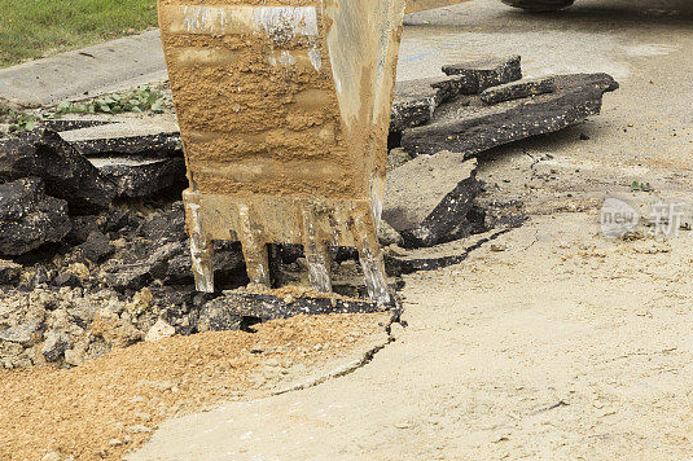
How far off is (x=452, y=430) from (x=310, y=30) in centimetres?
180

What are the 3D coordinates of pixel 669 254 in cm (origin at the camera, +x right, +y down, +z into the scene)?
(150, 11, 981)

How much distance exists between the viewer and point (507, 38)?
20786mm

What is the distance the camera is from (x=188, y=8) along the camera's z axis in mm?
7897

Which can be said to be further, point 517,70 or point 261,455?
point 517,70

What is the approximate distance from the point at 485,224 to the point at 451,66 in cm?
467

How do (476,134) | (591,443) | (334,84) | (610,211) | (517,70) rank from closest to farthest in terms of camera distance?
(591,443), (334,84), (610,211), (476,134), (517,70)

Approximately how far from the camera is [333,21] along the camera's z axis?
26.2 feet

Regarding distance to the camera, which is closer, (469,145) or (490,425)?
(490,425)

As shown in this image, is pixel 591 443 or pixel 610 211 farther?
pixel 610 211

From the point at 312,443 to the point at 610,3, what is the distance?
18312 mm

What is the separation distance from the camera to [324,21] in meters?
7.77

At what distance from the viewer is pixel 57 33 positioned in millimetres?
20239

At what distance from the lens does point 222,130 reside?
8.36 meters

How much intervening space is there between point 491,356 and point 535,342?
28 cm

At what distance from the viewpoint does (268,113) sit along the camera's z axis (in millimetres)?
8204

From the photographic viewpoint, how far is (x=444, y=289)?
30.4 ft

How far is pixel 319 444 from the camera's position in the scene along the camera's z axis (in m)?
6.63

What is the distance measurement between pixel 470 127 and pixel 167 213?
2.69 metres

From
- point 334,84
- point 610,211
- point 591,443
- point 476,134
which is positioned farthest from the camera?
point 476,134

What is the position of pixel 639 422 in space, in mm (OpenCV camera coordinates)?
(928, 610, 6697)

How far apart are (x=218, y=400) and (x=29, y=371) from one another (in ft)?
3.83

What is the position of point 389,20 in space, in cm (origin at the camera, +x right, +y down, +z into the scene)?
(20, -98, 987)
